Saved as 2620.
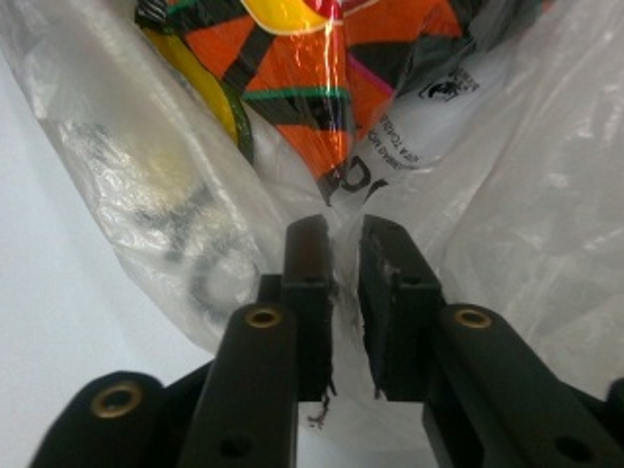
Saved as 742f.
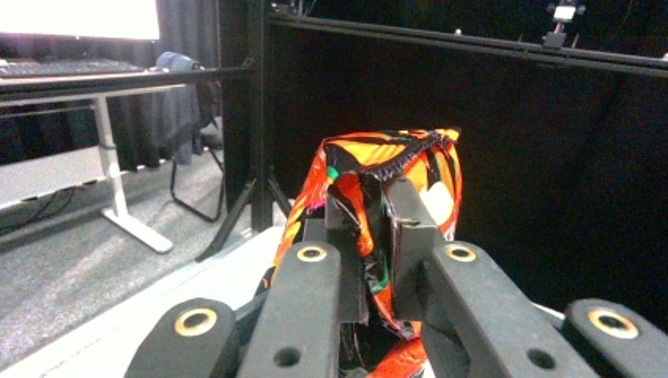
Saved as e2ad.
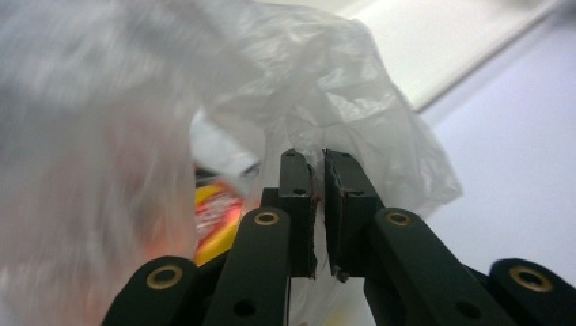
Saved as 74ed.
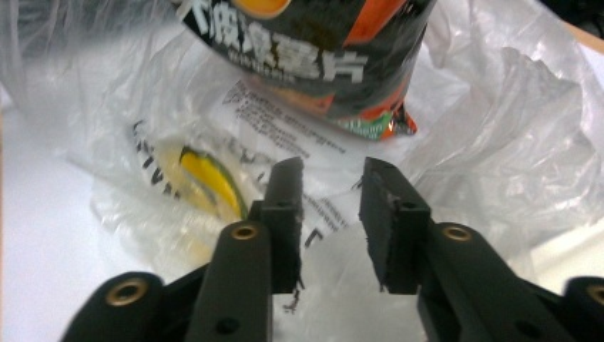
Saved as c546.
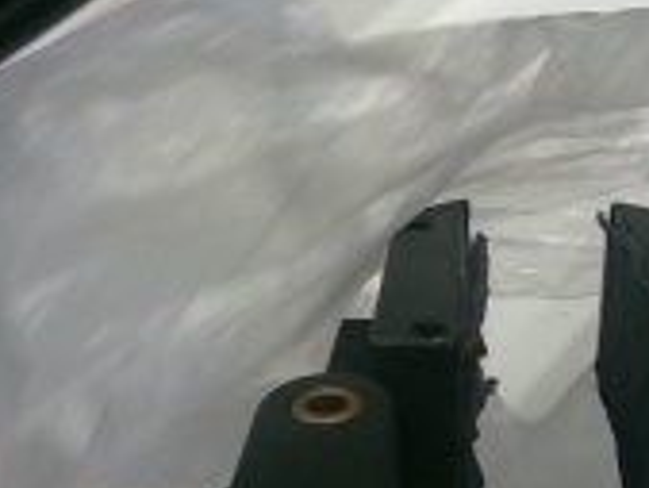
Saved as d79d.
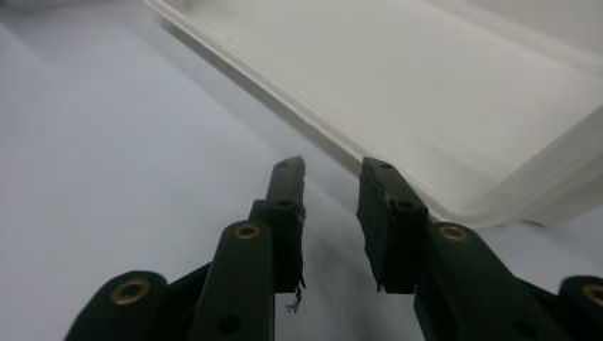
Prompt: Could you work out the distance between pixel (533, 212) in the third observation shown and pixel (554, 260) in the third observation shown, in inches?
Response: 1.1 inches

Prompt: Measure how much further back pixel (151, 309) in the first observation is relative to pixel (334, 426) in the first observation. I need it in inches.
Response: 1.1 inches

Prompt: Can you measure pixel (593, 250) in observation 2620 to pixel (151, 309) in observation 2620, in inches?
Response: 6.0 inches

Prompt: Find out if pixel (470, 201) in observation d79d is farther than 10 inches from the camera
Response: No

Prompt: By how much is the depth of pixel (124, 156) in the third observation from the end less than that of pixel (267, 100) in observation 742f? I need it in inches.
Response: 44.7 inches

